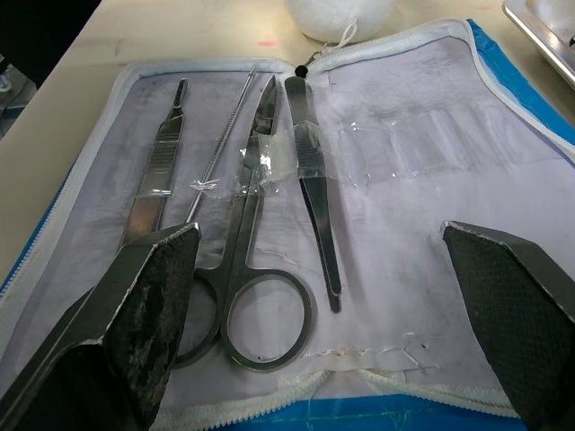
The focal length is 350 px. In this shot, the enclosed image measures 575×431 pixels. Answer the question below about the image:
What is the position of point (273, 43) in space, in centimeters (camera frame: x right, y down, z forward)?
(-0.7, -8.6, 17.9)

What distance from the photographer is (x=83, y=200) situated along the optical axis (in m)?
0.111

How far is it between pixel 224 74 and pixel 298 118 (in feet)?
0.166

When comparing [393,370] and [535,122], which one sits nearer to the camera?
[393,370]

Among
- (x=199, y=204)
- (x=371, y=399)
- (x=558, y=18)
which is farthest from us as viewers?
(x=558, y=18)

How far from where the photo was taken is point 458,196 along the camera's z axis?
4.17 inches

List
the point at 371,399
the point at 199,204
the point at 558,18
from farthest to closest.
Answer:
the point at 558,18 → the point at 199,204 → the point at 371,399

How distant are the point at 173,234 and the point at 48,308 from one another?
39mm

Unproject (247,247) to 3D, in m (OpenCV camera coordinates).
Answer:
(-0.011, 0.010, 0.101)

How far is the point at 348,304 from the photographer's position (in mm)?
89

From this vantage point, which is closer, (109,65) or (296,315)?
(296,315)

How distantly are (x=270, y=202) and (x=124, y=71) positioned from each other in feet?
0.322

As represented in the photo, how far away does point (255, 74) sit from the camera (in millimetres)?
156

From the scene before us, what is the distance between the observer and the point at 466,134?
0.392ft

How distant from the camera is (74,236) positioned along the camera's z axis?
0.103 m

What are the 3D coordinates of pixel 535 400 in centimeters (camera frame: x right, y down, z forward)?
(4.5, 3.5, 6.3)

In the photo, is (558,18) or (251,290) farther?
(558,18)

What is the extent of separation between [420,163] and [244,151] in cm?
5.9

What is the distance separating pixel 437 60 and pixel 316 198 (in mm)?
92

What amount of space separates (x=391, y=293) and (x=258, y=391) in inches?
1.58

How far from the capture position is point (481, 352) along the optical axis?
0.260 feet

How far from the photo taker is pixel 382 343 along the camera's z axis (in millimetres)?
83

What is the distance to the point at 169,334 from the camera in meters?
0.077
